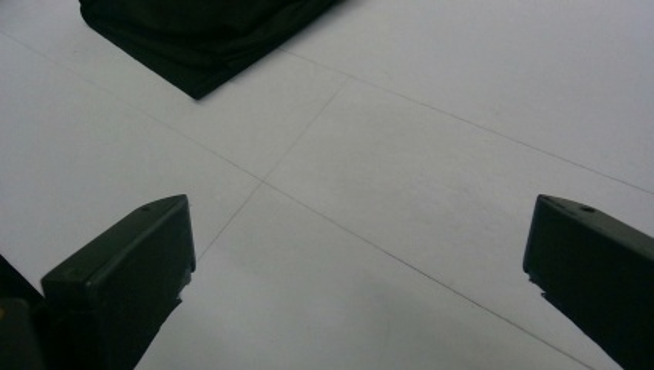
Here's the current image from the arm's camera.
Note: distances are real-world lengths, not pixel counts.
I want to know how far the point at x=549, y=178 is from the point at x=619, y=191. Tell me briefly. Close to 32 millimetres.
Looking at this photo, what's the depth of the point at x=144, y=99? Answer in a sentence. Its depth is about 226 millimetres.
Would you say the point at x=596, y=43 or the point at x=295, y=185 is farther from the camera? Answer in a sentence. The point at x=596, y=43 is further.
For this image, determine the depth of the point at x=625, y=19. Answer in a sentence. It's 227 millimetres away.
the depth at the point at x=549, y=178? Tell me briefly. About 174 millimetres.
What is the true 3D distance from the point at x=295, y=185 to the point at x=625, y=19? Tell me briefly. About 252 millimetres, straight-line.
